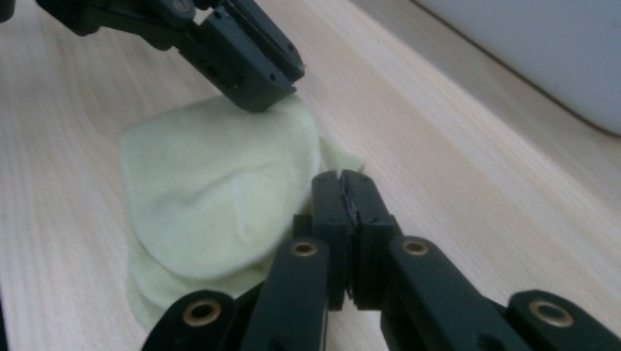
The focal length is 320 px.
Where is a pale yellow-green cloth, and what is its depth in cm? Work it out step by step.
Position in the image: (223, 164)
Endpoints: (133, 229), (345, 152)
Size in the image = sqrt((345 - 133)**2 + (229 - 152)**2) = 226 px
Actual size ~ 9.7 cm
Distance = focal length * actual size / size in the image = 320 * 9.7 / 226 = 13.7 cm
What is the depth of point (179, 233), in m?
0.114
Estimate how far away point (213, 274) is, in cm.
10.4
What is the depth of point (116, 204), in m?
0.139
